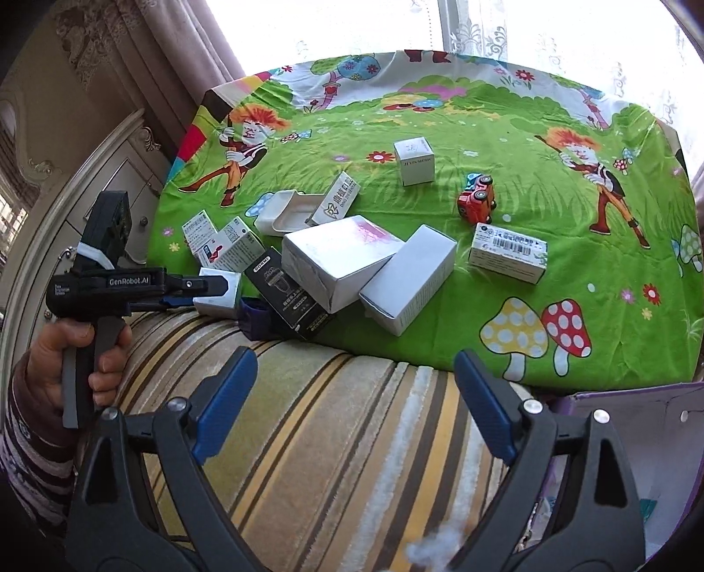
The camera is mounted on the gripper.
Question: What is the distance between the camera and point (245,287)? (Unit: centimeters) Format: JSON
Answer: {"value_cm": 28.2}

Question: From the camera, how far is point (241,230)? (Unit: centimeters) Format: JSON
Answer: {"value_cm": 27.5}

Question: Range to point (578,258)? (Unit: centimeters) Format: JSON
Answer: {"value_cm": 21.3}

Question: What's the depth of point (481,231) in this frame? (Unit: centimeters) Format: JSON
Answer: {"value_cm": 22.9}

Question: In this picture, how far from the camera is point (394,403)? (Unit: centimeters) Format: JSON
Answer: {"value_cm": 15.6}

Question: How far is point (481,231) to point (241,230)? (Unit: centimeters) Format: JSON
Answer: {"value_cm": 24.4}

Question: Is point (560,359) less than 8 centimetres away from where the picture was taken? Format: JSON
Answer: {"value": false}

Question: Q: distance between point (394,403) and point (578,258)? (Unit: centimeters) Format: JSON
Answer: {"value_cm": 23.8}

